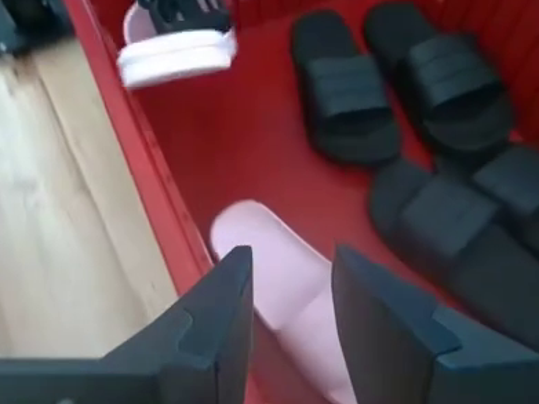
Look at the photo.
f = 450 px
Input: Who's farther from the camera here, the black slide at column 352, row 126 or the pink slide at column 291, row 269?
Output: The black slide
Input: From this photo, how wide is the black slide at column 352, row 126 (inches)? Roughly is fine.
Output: 4 in
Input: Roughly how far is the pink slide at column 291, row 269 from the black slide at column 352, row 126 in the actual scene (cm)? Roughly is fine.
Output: 18 cm
